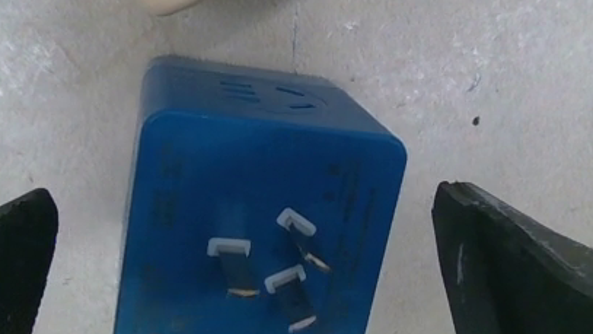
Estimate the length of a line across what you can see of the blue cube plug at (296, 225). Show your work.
Actual span ≈ 5.8 cm
Opposite edges: (129, 204), (387, 237)
Apparent span = √((387 - 129)² + (237 - 204)²) = 260 px
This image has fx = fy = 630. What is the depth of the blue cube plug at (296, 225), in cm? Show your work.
Depth = focal length · actual span / apparent span = 630 · 5.8 / 260 = 14.1 cm
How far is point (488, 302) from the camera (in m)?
0.11
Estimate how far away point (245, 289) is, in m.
0.14
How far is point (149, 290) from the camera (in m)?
0.14
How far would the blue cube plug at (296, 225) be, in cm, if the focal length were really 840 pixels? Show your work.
Depth = focal length · actual span / apparent span = 840 · 5.8 / 260 = 18.7 cm
